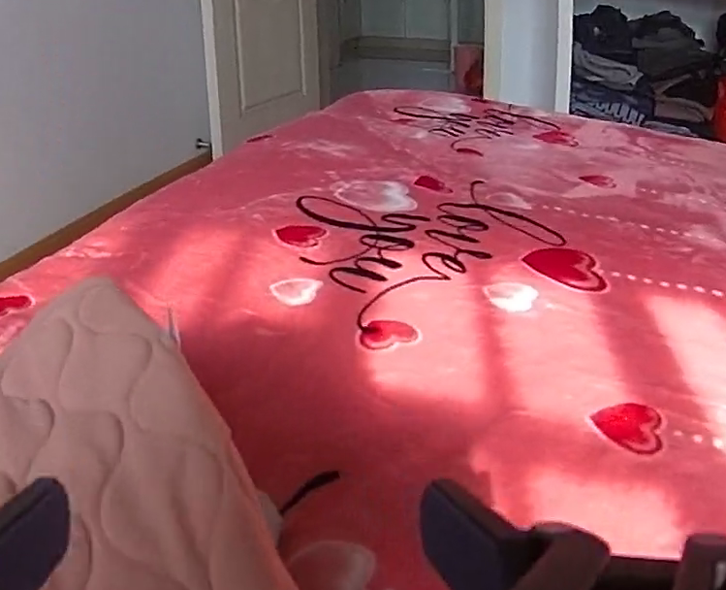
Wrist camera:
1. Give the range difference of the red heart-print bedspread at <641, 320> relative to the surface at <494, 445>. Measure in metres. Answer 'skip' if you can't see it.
The gap is 0.14 metres.
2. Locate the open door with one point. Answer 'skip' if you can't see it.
<275, 13>
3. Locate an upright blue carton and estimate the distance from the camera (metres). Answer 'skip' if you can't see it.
skip
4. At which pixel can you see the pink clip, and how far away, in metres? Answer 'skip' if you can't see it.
skip
